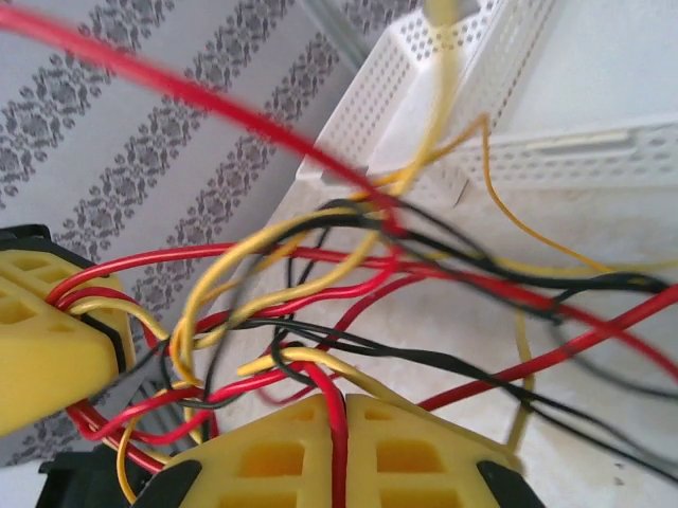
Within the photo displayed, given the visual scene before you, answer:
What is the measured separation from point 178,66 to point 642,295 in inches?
26.77

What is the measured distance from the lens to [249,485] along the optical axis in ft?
0.192

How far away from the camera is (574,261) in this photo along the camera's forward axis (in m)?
0.318

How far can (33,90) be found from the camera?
0.551 m

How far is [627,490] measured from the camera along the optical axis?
0.745 feet

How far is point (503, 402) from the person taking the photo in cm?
29.5

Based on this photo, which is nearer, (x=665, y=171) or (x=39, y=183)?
(x=665, y=171)

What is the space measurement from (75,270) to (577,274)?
1.045 feet

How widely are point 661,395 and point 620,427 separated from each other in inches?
1.16

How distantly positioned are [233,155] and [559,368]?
616mm

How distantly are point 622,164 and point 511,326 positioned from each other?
142 mm

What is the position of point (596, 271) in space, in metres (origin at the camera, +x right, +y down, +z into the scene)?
(0.189, 0.009, 0.303)

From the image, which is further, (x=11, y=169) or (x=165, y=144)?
(x=165, y=144)

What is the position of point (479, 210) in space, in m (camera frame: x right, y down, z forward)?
(0.138, -0.048, 0.411)

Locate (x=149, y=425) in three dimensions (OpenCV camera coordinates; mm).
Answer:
(-275, 244, 601)

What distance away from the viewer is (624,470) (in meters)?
0.232

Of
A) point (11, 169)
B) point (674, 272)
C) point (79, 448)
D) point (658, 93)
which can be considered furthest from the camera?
point (79, 448)

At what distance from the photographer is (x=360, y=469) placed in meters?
0.062

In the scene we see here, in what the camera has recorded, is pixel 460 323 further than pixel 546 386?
Yes

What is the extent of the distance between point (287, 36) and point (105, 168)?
399 mm

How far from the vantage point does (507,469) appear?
0.061 m

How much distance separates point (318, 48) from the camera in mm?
798

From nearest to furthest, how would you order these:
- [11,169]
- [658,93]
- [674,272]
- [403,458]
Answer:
[403,458] < [674,272] < [658,93] < [11,169]
